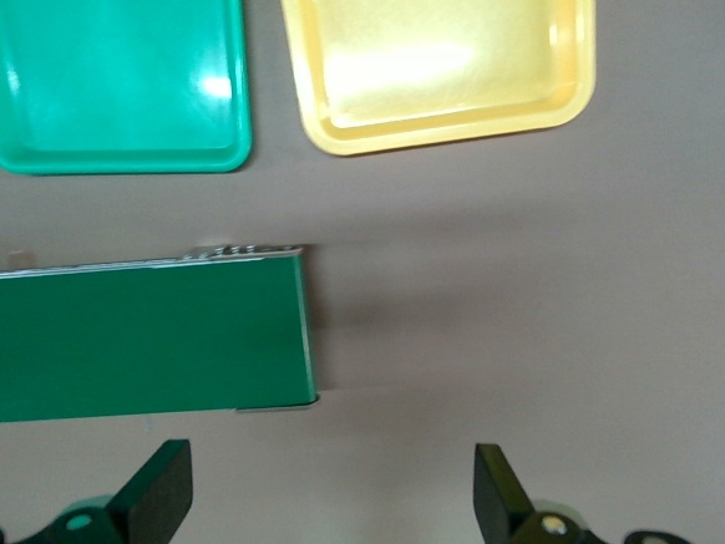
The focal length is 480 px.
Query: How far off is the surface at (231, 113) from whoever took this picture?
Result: around 469 millimetres
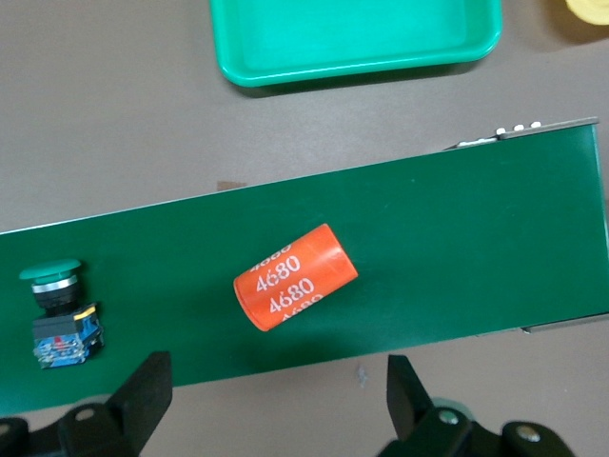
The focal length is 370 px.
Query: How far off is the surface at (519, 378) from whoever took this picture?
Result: around 367 millimetres
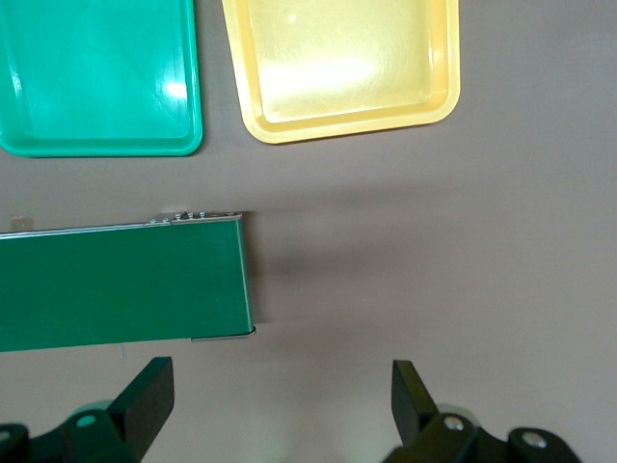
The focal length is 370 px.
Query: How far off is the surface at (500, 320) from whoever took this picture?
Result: around 561 millimetres
